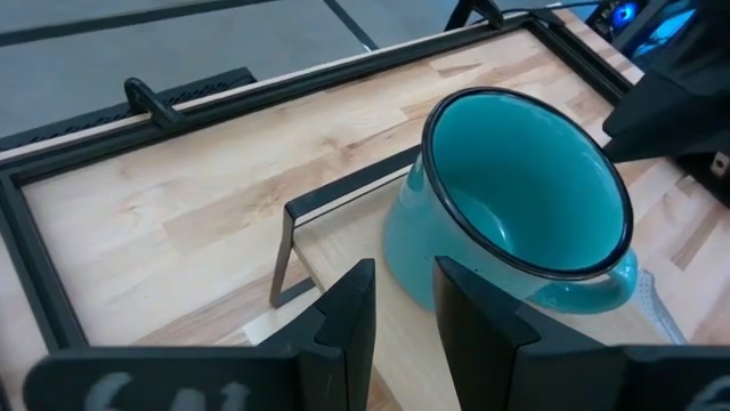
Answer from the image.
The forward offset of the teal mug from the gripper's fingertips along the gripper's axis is 11.7 centimeters.
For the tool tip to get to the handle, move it 9.2 centimeters to the right, 5.3 centimeters down and 6.8 centimeters forward.
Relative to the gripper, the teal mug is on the right.
